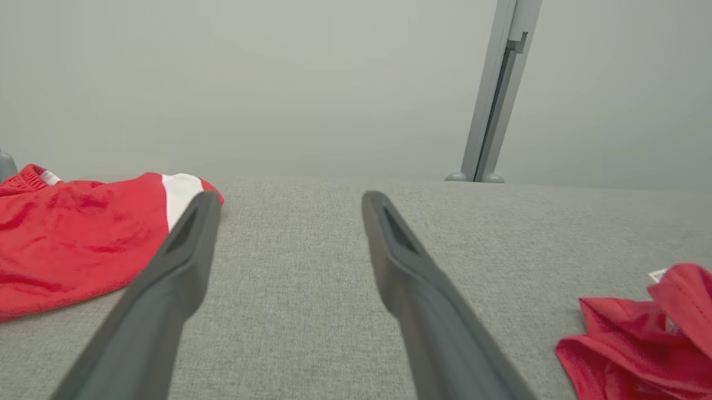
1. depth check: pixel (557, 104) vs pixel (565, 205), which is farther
pixel (557, 104)
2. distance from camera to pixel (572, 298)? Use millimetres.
286
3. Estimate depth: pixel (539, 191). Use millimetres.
445
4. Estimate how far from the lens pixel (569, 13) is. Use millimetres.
631
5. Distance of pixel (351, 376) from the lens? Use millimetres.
218
